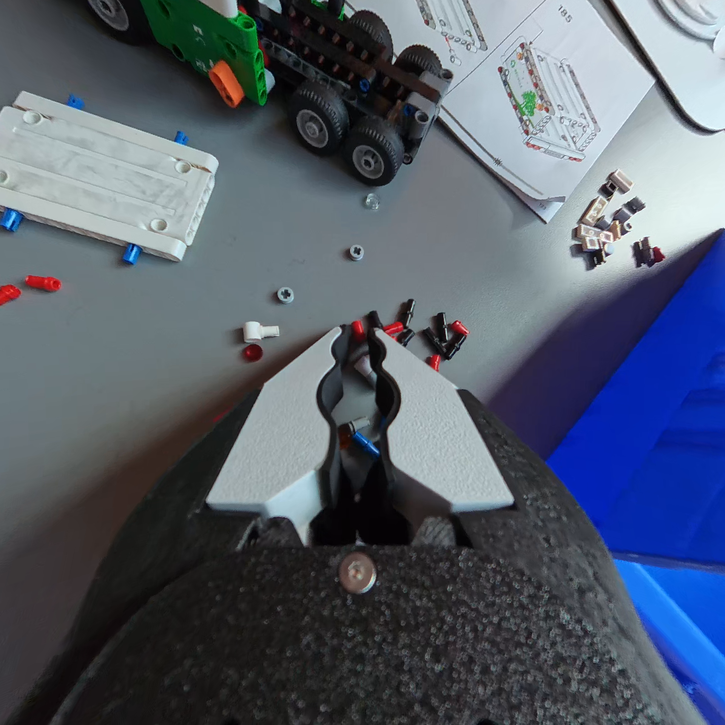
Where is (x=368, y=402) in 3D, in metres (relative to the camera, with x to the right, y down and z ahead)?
(0.003, 0.020, 0.151)

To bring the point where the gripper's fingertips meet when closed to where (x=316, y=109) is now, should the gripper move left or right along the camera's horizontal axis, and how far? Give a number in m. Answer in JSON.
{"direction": "left", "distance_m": 0.021}

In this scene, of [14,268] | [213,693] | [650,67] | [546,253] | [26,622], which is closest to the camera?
[213,693]

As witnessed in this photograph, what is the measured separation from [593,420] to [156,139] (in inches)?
10.22

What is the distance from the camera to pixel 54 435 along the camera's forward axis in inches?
4.82

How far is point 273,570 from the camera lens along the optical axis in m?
0.05

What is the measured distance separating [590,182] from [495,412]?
0.18 meters

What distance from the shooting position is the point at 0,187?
0.13m

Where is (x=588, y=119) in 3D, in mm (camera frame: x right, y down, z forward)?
(160, -172, 216)

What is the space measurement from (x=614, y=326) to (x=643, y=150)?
0.482 feet

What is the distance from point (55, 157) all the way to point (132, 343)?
0.295ft

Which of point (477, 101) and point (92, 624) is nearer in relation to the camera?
point (92, 624)

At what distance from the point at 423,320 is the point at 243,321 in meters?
0.09

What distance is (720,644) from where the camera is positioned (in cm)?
16.1

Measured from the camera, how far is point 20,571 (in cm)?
11.2

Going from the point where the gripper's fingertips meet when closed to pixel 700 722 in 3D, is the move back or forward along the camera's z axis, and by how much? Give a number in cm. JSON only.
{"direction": "back", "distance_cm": 11.3}

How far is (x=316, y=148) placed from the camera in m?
0.16

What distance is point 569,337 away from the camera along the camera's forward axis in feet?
0.59

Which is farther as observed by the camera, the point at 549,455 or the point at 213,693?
the point at 549,455

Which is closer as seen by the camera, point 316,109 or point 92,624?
point 92,624

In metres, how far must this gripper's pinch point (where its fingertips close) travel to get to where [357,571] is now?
0.11

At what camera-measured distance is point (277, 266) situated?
15.4 centimetres

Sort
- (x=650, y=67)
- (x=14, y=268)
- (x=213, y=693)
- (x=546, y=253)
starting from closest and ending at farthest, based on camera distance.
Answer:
1. (x=213, y=693)
2. (x=14, y=268)
3. (x=546, y=253)
4. (x=650, y=67)

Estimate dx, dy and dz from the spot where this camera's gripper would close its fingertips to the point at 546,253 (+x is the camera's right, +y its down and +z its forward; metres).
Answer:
(0.116, -0.052, 0.037)

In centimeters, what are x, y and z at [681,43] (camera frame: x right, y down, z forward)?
(25.9, -26.0, 24.8)

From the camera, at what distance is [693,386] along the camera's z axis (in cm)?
12.6

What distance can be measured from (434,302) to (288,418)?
0.374 ft
